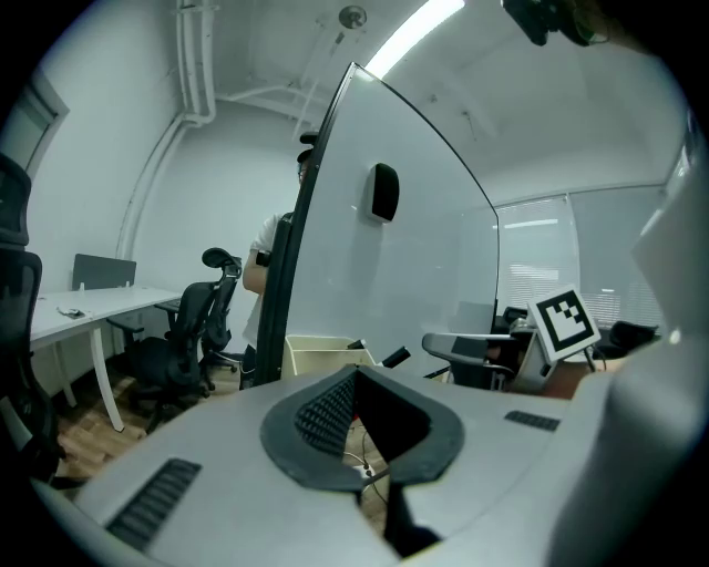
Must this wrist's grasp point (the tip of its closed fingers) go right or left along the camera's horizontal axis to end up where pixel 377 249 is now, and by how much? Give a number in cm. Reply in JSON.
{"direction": "right", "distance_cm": 3.8}

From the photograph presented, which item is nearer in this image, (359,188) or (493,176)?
(359,188)

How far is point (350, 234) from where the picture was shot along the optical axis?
0.293m

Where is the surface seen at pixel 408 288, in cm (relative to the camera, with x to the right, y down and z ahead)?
(12.8, 1.3, 38.3)

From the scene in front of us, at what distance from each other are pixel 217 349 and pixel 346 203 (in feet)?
6.039

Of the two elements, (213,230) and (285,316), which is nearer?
(285,316)

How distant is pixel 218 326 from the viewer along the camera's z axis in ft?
4.290

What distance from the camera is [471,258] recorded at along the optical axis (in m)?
0.599

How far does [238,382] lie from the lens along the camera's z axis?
134.3 cm

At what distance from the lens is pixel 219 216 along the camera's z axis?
1.498m

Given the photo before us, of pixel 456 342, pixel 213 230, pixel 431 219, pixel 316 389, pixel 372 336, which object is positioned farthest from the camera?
pixel 213 230

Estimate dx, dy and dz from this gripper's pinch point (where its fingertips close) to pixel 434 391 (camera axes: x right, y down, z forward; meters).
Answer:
(0.031, -0.001, -0.042)

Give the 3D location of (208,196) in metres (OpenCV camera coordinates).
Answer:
(-1.621, -0.970, 1.395)

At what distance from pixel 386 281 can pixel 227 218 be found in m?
2.047

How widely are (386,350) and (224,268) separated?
1086 millimetres

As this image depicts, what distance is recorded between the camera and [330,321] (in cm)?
28.1

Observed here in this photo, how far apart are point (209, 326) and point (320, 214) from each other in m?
1.614

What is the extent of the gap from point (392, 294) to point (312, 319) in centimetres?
18.0

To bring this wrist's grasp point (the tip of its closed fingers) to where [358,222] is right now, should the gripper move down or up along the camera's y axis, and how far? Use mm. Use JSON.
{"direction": "up", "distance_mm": 168}

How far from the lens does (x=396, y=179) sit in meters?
0.297

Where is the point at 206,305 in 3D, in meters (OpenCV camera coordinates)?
(-1.019, 0.152, 0.933)

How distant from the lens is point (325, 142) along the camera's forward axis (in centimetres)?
25.4

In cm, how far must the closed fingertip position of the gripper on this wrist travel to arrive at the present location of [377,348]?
24.9

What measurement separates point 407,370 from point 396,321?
0.510ft

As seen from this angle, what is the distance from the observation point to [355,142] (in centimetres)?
28.7

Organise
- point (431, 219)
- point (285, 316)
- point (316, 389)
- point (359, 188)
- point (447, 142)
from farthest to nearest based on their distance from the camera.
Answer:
point (447, 142) > point (431, 219) > point (359, 188) > point (285, 316) > point (316, 389)
